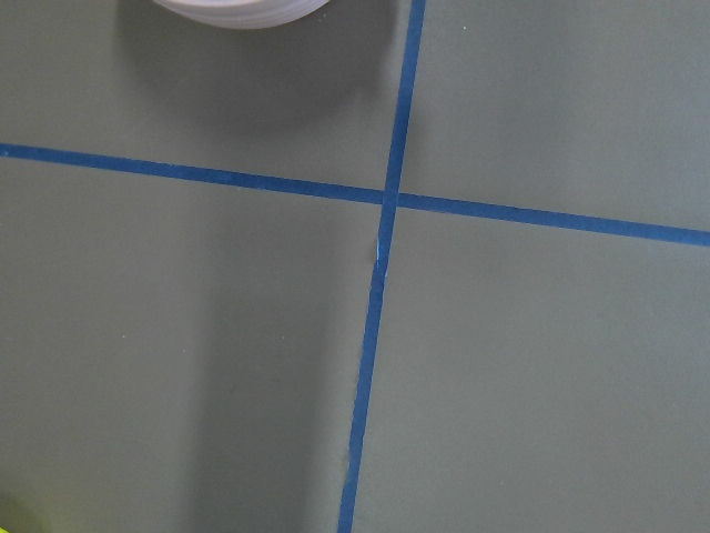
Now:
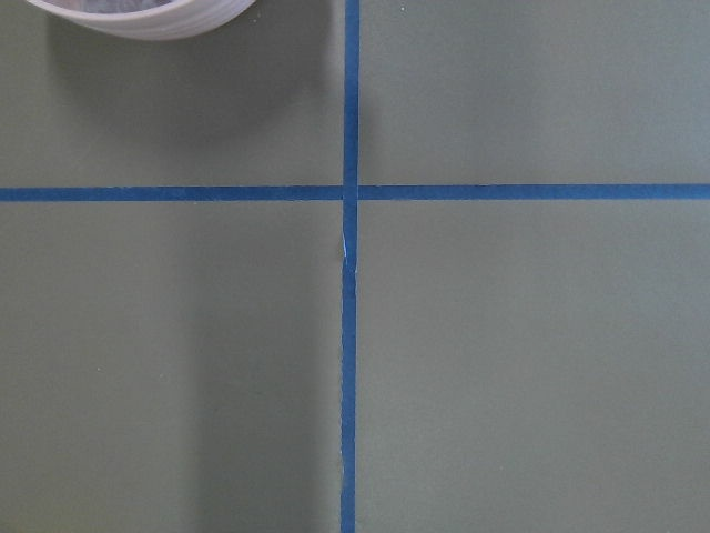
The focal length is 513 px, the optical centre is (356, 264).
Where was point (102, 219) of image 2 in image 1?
[147, 192]
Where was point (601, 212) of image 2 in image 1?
[630, 249]
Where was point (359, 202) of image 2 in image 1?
[398, 209]
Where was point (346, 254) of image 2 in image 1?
[378, 258]
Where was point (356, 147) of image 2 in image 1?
[402, 155]
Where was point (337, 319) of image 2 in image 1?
[362, 318]
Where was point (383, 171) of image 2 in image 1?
[424, 182]
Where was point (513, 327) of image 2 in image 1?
[530, 348]
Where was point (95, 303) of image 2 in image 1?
[129, 273]
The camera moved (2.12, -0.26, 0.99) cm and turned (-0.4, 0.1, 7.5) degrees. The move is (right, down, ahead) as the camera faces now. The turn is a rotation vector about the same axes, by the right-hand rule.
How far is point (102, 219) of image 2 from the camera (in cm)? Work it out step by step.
Same point in image 1: (147, 192)
Lens distortion: small
With the camera's turn undone = (147, 192) rotated by (0.4, -0.1, -7.5) degrees = (138, 216)
Disparity in x = 138 − 102 = 36 px
Pixels from centre = 138 − 356 = -218 px
Depth = (focal length × move right − pixels from centre × move ahead) ÷ disparity = (513 × 2.12 − (-218) × 0.99) ÷ 36 = (1087.56 − (-215.82)) ÷ 36 = 1303.38 ÷ 36 = 36.2 cm
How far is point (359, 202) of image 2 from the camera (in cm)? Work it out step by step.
Same point in image 1: (398, 209)
Lens distortion: small
With the camera's turn undone = (398, 209) rotated by (0.4, -0.1, -7.5) degrees = (389, 200)
Disparity in x = 389 − 359 = 30 px
Pixels from centre = 389 − 356 = 33 px
Depth = (focal length × move right − pixels from centre × move ahead) ÷ disparity = (513 × 2.12 − 33 × 0.99) ÷ 30 = (1087.56 − 32.67) ÷ 30 = 1054.89 ÷ 30 = 35.2 cm
